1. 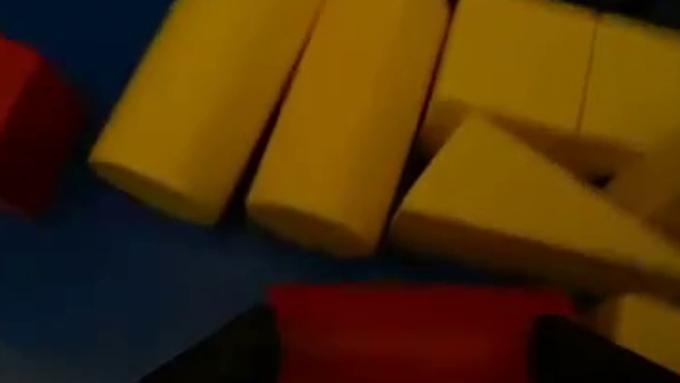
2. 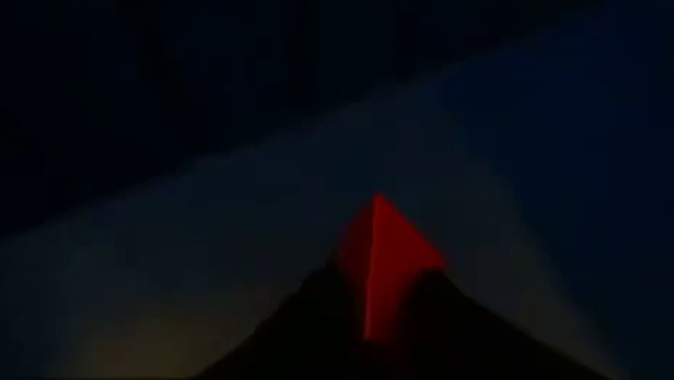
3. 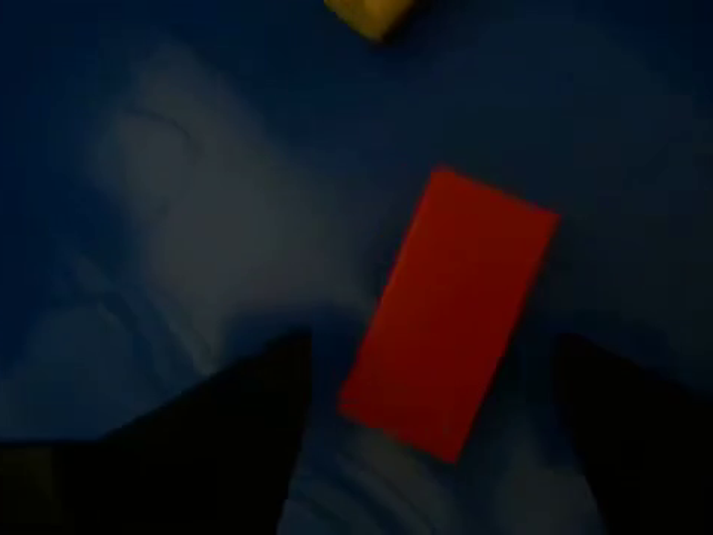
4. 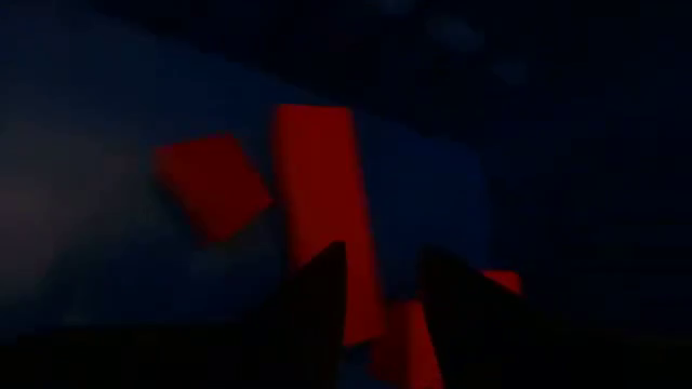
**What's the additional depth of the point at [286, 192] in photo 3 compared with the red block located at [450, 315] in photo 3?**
My estimate is 1.3 inches.

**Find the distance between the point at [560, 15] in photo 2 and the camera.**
I'd say 6.3 inches.

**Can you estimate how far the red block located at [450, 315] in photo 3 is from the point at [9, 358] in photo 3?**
Close to 4.7 inches.

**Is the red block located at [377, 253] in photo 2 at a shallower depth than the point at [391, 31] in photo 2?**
yes

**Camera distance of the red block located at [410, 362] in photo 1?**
Estimated at 4.3 inches.

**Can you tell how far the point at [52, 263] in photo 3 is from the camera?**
Close to 5.2 inches.

